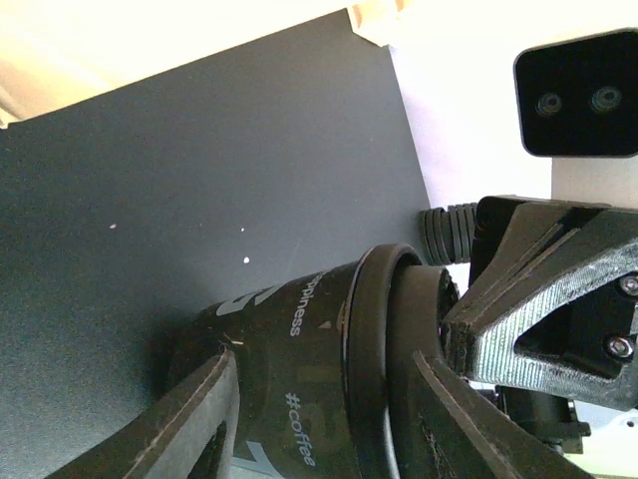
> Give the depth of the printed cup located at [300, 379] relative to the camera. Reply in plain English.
Maybe 11.2 cm.
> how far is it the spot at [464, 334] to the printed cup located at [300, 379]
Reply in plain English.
Roughly 4.7 cm.
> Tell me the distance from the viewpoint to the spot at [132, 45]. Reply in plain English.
Its depth is about 8.9 cm.
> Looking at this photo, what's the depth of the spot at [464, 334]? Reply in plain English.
I'd say 10.3 cm.
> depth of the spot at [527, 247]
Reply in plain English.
About 12.8 cm.
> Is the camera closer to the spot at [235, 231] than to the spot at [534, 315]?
no
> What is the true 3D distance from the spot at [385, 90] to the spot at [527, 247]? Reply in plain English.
It's about 47.0 cm.
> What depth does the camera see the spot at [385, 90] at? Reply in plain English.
Looks like 54.5 cm.
